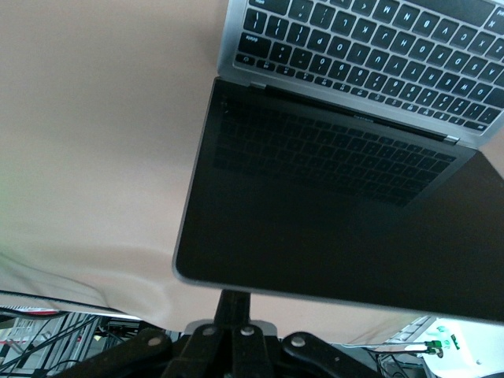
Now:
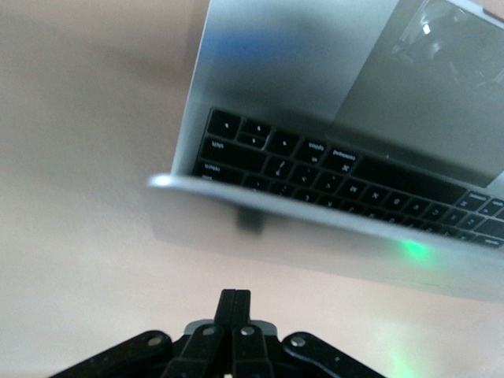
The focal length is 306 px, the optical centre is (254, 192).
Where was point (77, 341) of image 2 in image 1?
[142, 213]
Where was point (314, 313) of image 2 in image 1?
hidden
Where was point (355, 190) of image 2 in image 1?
[388, 11]
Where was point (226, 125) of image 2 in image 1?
out of view
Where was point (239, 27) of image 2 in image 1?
out of view
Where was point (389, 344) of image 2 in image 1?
hidden
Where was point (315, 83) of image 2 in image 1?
out of view
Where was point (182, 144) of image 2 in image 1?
out of view
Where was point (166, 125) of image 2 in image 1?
out of view
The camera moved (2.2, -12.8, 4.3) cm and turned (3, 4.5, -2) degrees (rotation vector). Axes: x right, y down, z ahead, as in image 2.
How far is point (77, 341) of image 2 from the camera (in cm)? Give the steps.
Same point in image 1: (142, 213)
Lens distortion: small
Corrected for the turn = (142, 213) rotated by (-3, -4.5, 2) degrees = (112, 226)
Parallax in y = 226 - 341 = -115 px
Pixels from centre = 226 - 192 = 34 px
Depth = (focal length * move down - pixels from centre * move ahead) / parallax = (306 * (-12.8) - 34 * 4.3) / (-115) = (-3916.8 - 146.2) / (-115) = -4063 / (-115) = 35.3 cm
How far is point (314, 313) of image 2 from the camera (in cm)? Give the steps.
Same point in image 1: hidden, so can't triangulate
Depth ≈ 32.9 cm
